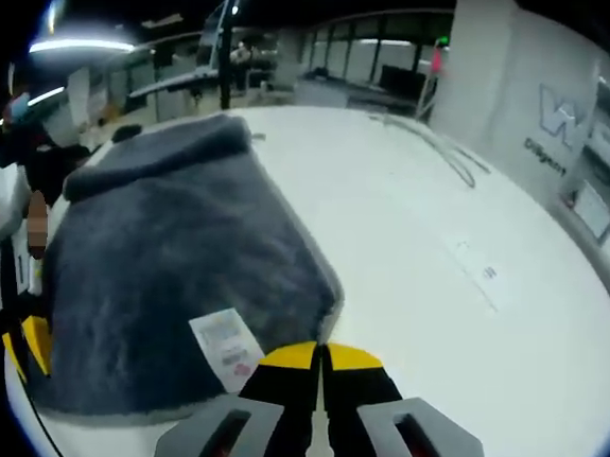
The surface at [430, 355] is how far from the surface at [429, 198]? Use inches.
Roughly 9.0 inches.
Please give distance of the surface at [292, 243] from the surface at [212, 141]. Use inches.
Straight line: 8.2 inches.
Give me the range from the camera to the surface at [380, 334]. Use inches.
Its depth is about 5.2 inches.
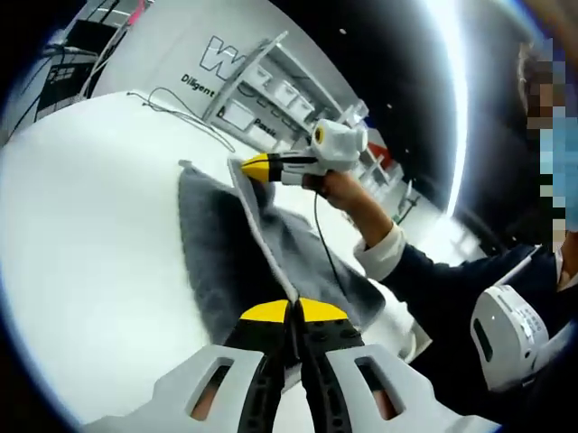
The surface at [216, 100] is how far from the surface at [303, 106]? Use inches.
Roughly 44.4 inches.
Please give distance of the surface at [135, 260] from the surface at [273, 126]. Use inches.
Straight line: 120.6 inches.
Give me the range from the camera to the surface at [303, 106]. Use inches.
Its depth is about 84.6 inches.
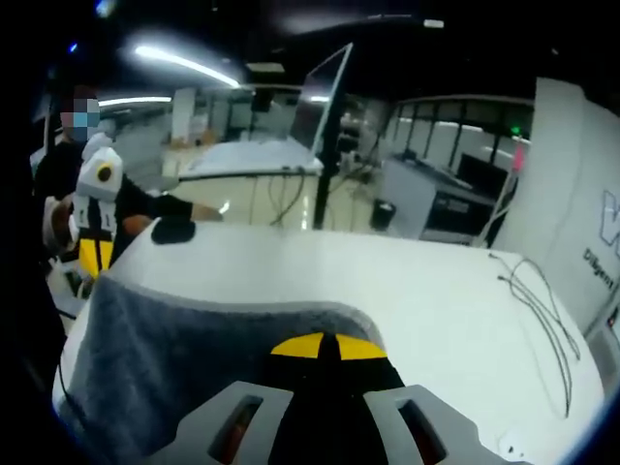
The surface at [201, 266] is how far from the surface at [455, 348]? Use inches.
Roughly 15.2 inches.
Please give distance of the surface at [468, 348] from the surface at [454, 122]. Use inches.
Straight line: 178.7 inches.
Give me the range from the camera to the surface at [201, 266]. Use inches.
Its depth is about 10.7 inches.
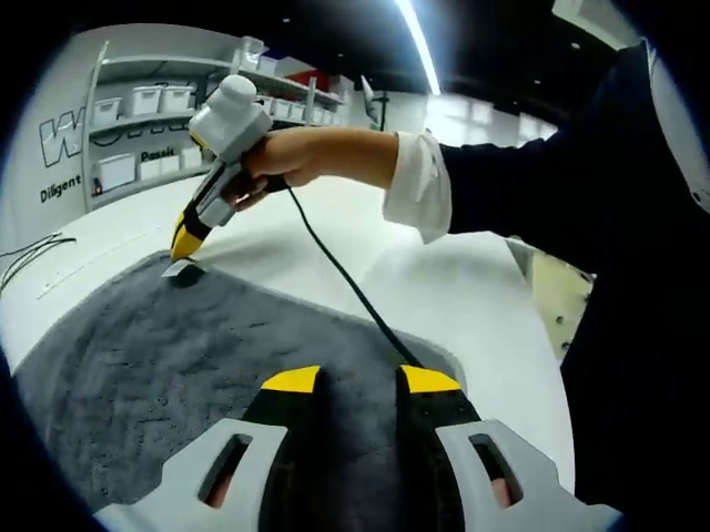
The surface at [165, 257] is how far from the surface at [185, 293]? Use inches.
Roughly 3.7 inches.
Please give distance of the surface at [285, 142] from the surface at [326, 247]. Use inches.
Straight line: 5.5 inches.
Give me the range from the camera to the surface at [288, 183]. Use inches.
Its depth is about 9.7 inches.
